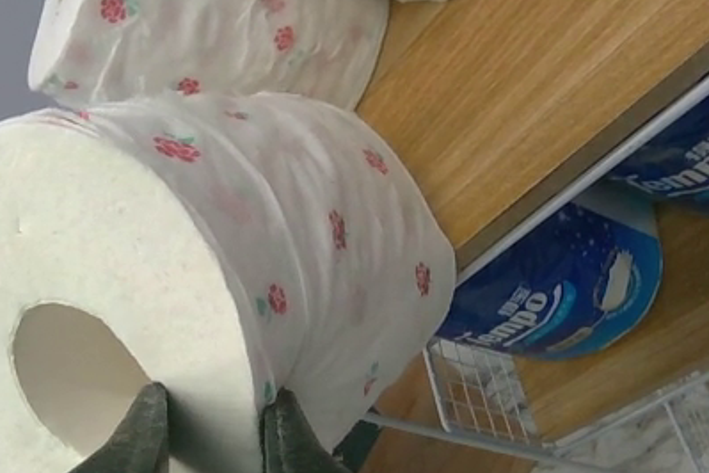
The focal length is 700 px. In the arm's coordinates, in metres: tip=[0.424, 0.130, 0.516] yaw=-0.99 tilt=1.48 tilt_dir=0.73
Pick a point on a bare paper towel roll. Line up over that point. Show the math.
Bare paper towel roll: pixel (228, 249)
Going straight down, the gripper lands at: (226, 407)
Gap right in the picture ≈ 0.029 m
Gap up in the picture ≈ 0.018 m
Picture right, in the arm's axes = (cos(yaw), sin(yaw)) = (cos(-0.99), sin(-0.99)) = (0.549, -0.836)
Picture up, in the arm's axes = (-sin(yaw), cos(yaw)) = (0.836, 0.549)
Move = gap right × picture right + gap up × picture up = 0.029 × (0.549, -0.836) + 0.018 × (0.836, 0.549) = (0.031, -0.014) m
Target = tip + move = (0.424, 0.130) + (0.031, -0.014) = (0.455, 0.116) m
Length of the move = √(0.031² + (-0.014)²) = 0.034 m
Lined up before moving (within 0.02 m)? 0.034 ≥ 0.02, so no
